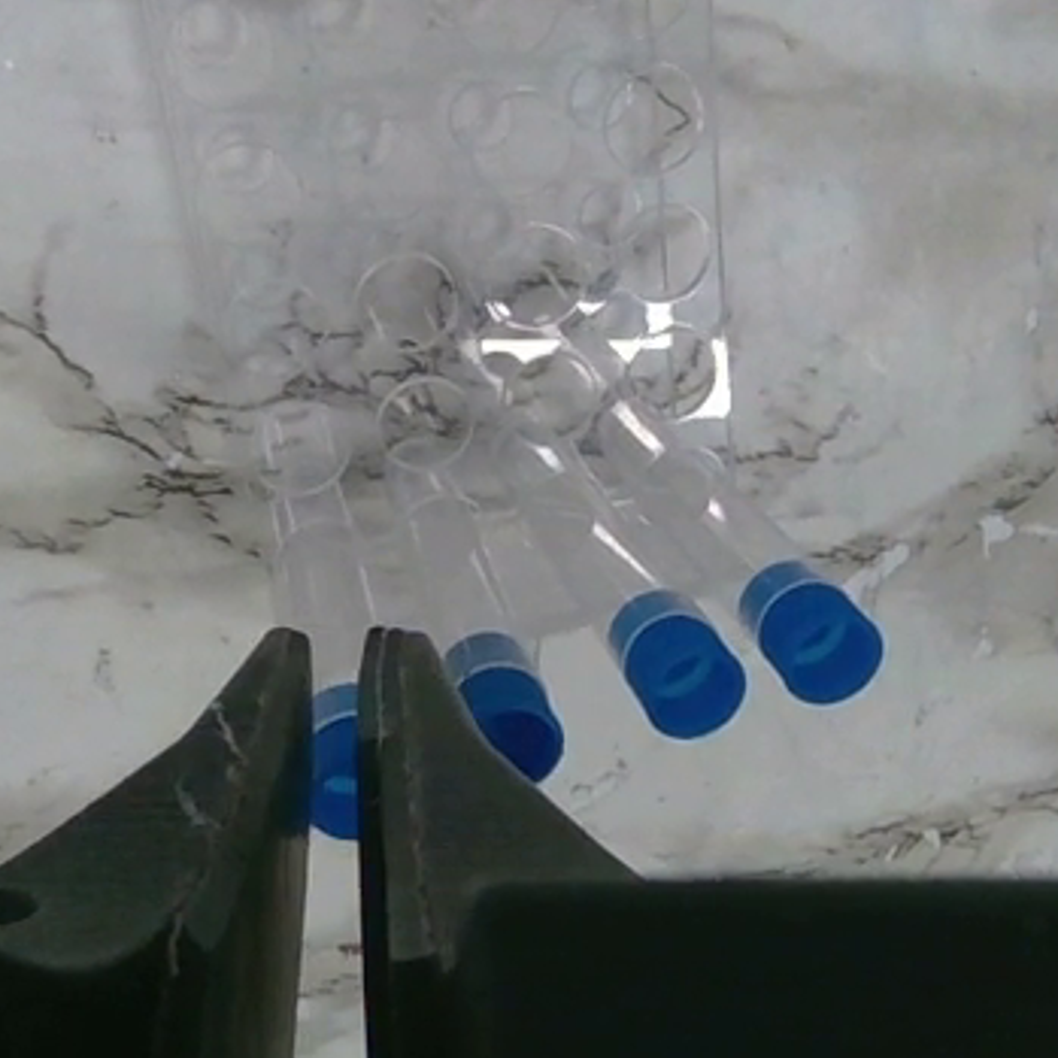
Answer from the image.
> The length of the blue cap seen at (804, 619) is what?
approx. 19 millimetres
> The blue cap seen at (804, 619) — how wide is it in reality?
approx. 13 millimetres
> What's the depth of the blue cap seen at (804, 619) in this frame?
approx. 159 millimetres
